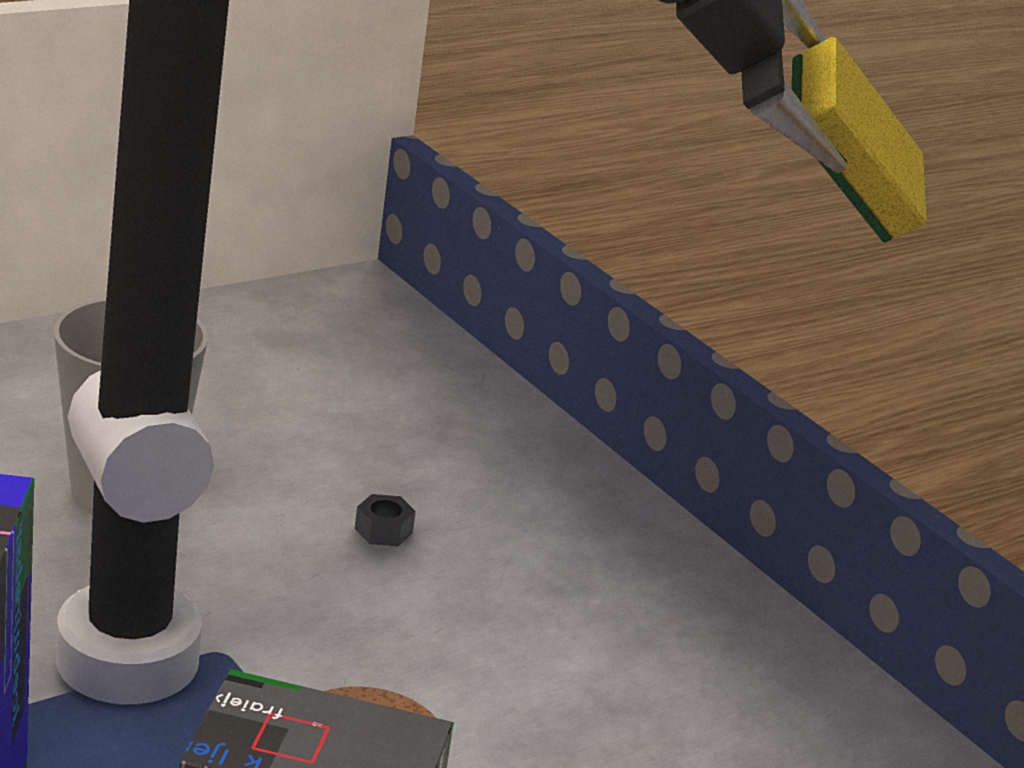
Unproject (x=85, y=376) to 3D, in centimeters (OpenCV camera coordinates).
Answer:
(-25.1, -0.4, 117.6)

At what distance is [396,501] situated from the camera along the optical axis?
1.265m

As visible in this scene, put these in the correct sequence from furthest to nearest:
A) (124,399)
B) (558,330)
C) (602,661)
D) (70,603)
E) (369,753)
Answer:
1. (558,330)
2. (602,661)
3. (70,603)
4. (124,399)
5. (369,753)

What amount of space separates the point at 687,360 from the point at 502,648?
24.8 centimetres

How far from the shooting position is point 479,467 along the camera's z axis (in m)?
1.348

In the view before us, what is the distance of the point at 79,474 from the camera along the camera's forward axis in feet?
4.019

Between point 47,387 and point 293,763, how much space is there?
622 mm

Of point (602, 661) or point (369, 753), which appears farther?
point (602, 661)

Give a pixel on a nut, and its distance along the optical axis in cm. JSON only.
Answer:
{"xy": [385, 520], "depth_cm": 124.5}

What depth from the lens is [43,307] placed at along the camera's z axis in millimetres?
1445

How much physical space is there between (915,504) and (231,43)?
23.46 inches

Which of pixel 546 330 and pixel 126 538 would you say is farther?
pixel 546 330

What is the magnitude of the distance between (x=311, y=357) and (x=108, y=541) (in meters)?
0.419

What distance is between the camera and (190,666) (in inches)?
43.07

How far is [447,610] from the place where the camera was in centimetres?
120.0

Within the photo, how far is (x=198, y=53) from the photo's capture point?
923mm

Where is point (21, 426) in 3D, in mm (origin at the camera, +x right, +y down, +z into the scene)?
(-322, 28, 1314)

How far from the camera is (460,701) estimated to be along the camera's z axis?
1.125m
